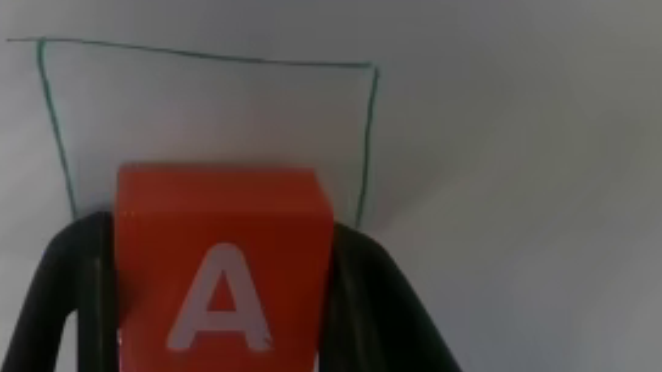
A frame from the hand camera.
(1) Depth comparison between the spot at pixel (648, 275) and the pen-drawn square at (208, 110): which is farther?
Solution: spot at pixel (648, 275)
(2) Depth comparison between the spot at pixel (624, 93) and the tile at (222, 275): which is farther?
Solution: spot at pixel (624, 93)
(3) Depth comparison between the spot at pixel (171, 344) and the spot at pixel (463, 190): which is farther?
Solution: spot at pixel (463, 190)
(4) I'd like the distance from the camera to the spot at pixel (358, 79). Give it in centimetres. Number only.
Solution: 12.0
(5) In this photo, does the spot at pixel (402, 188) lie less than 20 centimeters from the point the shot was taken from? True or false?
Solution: true
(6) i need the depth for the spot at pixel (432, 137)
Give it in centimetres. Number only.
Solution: 12.6
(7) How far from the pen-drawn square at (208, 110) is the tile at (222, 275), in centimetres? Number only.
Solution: 2.5
